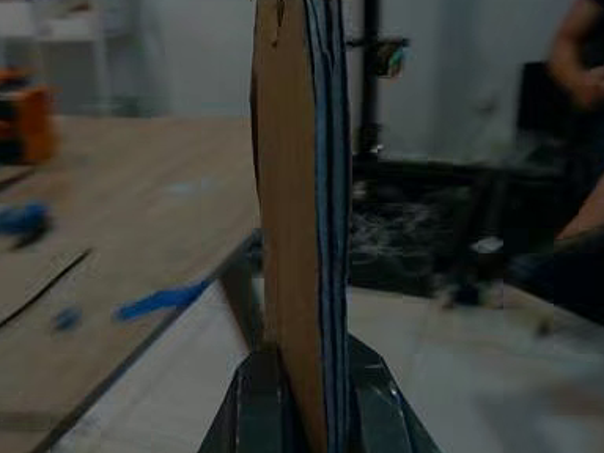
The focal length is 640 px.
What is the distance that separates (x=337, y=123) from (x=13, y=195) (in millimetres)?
651

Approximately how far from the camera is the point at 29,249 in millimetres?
518

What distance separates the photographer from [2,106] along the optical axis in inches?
28.91

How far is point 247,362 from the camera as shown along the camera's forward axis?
8.7 centimetres

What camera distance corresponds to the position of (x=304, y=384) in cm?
7.9

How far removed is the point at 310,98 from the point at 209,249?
44.3cm

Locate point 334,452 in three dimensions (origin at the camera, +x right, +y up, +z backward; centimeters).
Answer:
(0.4, -2.6, -7.2)

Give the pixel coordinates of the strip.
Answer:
[291, 184]

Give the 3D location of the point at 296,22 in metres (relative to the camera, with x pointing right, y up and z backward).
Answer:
(-0.001, 0.024, -0.077)

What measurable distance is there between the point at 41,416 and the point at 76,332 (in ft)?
0.257

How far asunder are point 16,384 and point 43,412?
0.110 feet

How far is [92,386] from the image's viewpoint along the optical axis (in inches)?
14.17

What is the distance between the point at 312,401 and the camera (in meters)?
0.076

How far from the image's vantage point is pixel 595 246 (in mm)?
152

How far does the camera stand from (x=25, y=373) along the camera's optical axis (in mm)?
370
